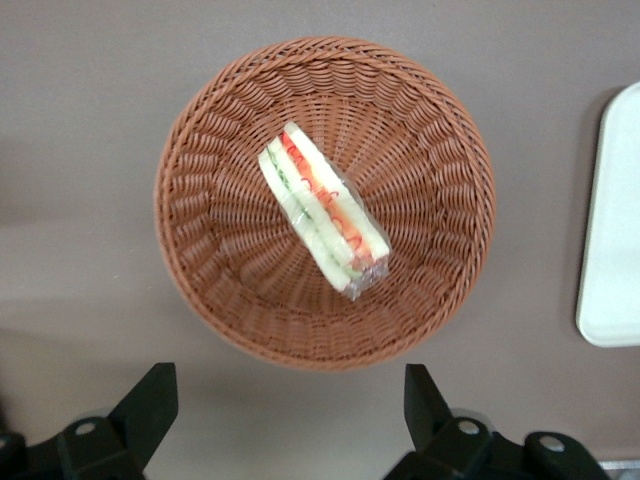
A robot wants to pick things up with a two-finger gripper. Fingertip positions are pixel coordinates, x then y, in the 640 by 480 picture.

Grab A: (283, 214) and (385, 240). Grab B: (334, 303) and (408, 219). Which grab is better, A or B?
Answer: B

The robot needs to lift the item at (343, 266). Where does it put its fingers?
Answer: [[301, 253], [367, 196]]

